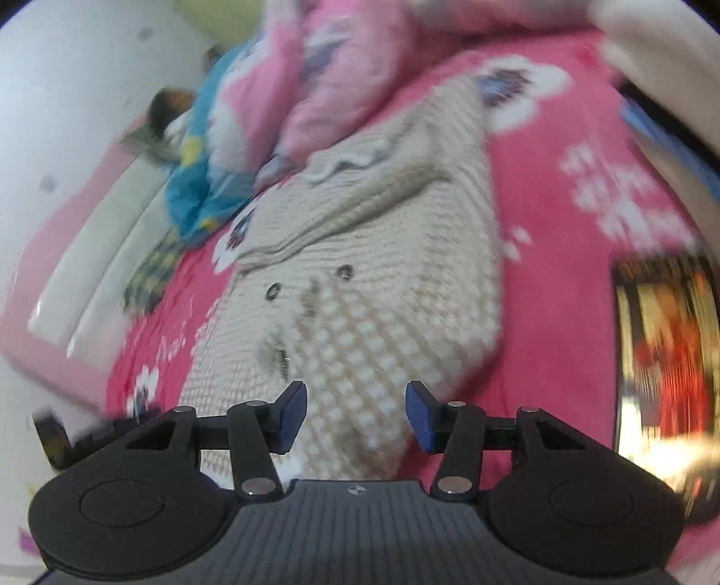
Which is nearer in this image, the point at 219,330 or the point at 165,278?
the point at 219,330

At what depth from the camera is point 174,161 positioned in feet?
3.706

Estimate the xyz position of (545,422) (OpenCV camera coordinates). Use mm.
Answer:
(50, 30, 78)

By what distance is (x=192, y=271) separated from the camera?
0.837 meters

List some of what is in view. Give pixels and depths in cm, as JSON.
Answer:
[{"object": "cardigan", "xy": [374, 280], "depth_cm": 31.9}]

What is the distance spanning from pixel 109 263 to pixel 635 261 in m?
1.355

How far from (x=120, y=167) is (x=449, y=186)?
4.525 ft

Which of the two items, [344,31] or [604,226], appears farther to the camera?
[344,31]

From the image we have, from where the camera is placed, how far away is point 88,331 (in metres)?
0.866

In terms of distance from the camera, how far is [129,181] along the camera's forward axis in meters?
1.058

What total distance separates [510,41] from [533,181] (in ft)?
1.459

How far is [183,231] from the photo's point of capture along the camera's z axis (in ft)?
2.744

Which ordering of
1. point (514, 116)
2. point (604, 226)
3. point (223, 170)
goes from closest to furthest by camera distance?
point (604, 226)
point (514, 116)
point (223, 170)

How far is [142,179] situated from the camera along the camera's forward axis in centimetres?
109.9

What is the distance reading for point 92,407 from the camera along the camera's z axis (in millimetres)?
839

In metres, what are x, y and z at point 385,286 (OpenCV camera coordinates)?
(0.024, -0.021, 0.302)

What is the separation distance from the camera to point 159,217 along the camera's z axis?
3.708 ft

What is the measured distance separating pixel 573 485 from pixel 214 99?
0.982m
